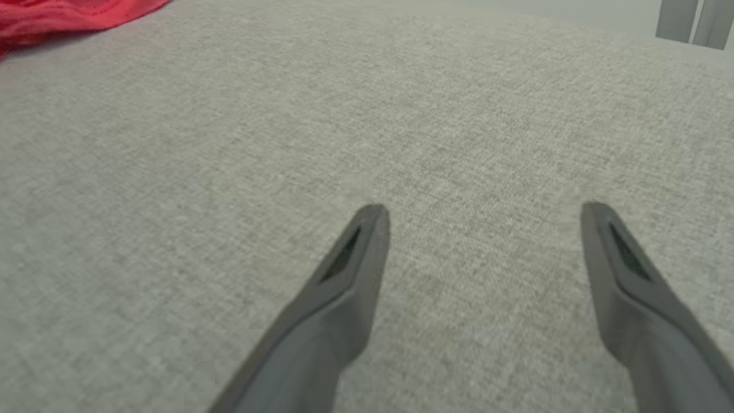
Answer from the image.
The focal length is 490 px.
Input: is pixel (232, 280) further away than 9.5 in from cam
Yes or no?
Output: No.
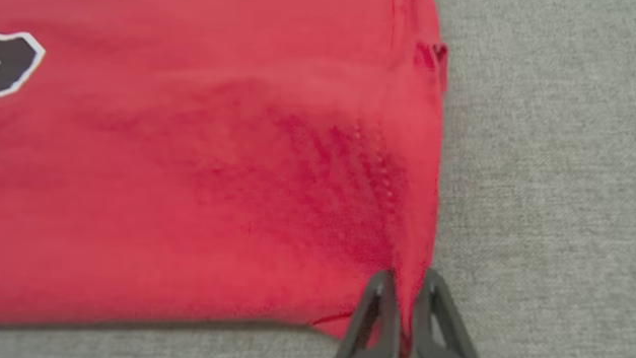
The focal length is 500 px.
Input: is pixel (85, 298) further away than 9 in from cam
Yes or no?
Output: No.
